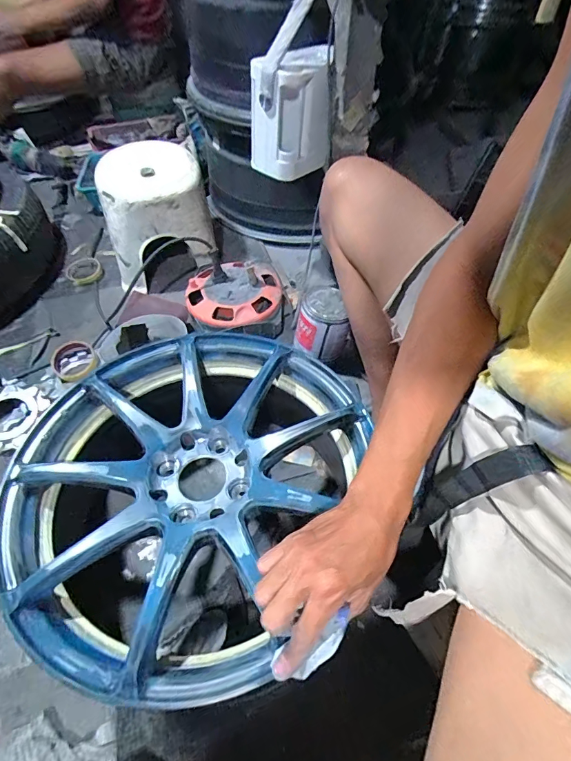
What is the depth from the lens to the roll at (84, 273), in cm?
102.3
